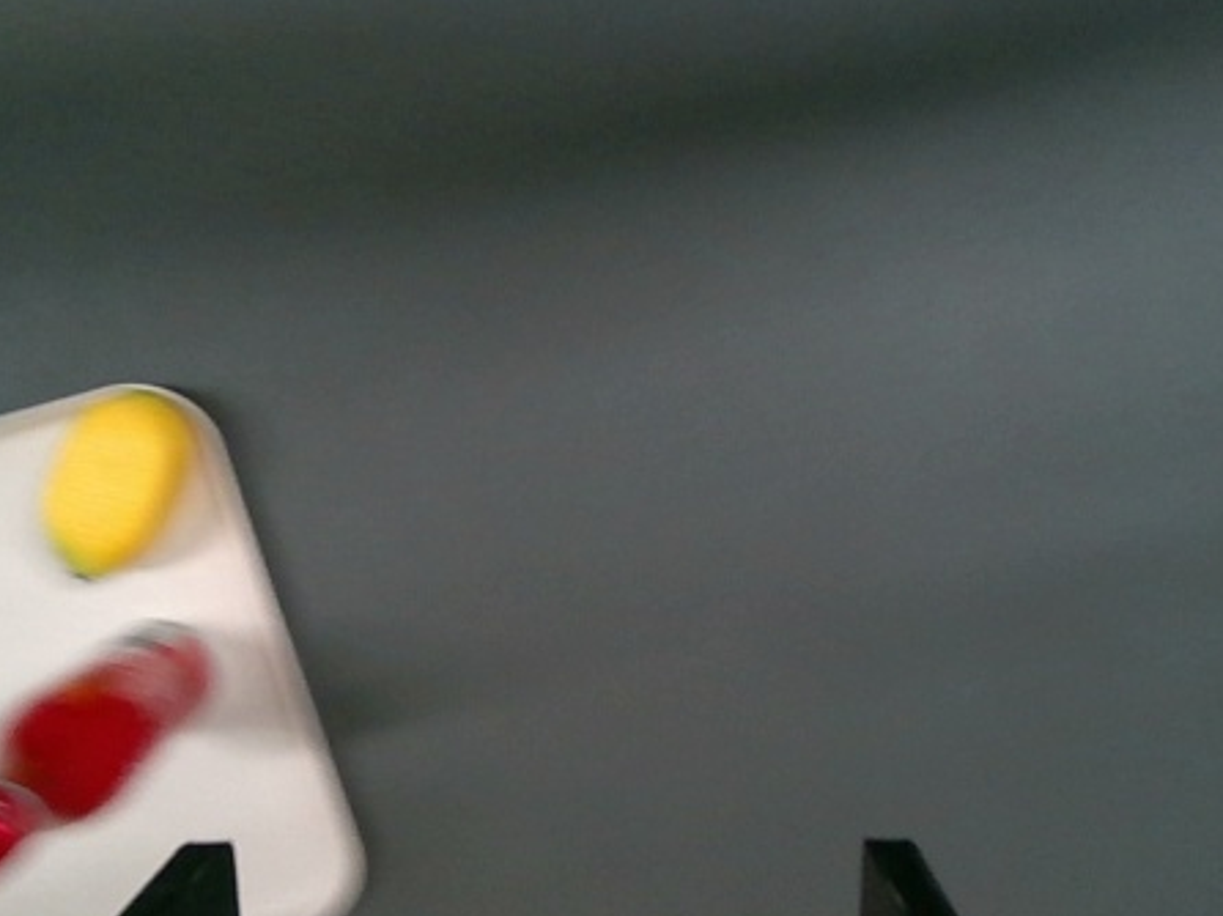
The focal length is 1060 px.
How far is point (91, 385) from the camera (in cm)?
46.1
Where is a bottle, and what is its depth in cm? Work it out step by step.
Pixel: (78, 741)
Endpoints: (20, 711), (107, 798)
Apparent size = sqrt((107 - 20)^2 + (798 - 711)^2) = 123 px
True size ≈ 4.5 cm
Depth = focal length * true size / apparent size = 1060 * 4.5 / 123 = 38.8 cm
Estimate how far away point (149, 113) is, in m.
0.453
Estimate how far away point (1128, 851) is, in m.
0.555
